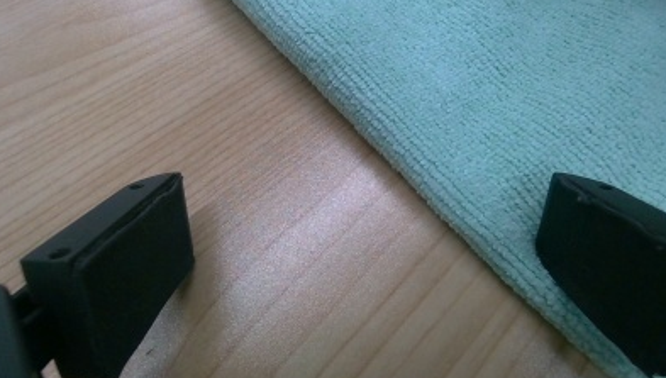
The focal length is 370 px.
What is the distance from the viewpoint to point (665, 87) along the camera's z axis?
0.109m

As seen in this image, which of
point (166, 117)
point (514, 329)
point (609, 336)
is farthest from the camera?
point (166, 117)

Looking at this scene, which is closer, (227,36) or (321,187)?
(321,187)

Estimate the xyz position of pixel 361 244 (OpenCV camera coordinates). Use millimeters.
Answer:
(8, 15, 98)

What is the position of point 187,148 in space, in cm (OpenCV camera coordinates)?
(-4.3, -1.2, 10.8)

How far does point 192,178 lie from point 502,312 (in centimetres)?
9.1

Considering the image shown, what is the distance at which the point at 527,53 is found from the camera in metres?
0.112

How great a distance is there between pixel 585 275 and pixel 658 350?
1.6cm

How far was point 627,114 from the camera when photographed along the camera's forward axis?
10.4cm

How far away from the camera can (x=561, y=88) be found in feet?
0.346

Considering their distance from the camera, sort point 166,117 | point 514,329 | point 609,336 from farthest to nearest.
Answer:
point 166,117
point 514,329
point 609,336

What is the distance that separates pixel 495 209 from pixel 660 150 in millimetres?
55

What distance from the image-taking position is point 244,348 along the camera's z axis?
88 mm

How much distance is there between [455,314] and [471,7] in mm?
97

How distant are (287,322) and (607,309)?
6.8 centimetres

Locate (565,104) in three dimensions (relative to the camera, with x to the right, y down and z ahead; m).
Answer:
(0.066, -0.024, 0.103)

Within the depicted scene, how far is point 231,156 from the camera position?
10.7 centimetres

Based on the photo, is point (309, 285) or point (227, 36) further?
point (227, 36)

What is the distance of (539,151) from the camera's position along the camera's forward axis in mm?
96

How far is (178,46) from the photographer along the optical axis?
123 mm

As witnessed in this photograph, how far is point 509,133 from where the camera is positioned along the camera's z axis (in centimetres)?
9.8

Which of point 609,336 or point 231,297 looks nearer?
point 609,336

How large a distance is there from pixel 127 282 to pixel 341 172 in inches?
2.38
